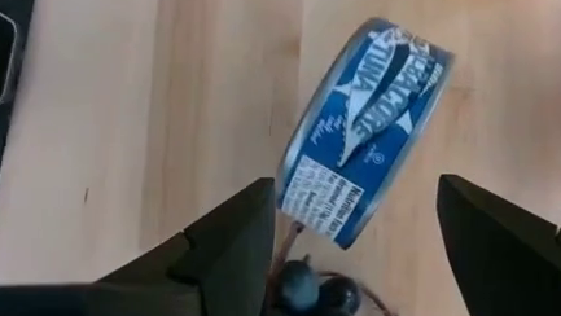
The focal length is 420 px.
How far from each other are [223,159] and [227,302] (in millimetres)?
141

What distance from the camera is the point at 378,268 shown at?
19.6cm

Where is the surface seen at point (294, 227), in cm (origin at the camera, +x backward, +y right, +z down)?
(-20.1, 0.7, 3.2)

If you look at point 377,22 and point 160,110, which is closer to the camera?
point 377,22

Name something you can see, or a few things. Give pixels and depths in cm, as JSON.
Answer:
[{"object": "blue tuna can", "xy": [360, 134], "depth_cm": 12.4}]

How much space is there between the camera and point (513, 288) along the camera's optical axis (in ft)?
0.231

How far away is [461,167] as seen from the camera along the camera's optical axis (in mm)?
200

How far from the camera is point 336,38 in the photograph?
21.5 cm

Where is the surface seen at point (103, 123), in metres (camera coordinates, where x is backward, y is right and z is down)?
(-0.217, -0.087, -0.017)

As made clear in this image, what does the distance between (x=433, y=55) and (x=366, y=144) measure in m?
0.039

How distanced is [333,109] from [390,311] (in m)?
0.114

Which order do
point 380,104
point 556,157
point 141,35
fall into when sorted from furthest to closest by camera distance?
point 141,35 > point 556,157 > point 380,104

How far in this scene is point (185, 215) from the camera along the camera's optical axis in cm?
20.7

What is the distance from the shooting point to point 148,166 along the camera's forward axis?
0.695 feet

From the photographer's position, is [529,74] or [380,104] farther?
[529,74]

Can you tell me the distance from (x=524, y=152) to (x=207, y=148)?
15.7 centimetres

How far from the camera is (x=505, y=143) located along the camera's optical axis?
20.0cm

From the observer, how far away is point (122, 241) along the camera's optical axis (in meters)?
0.207
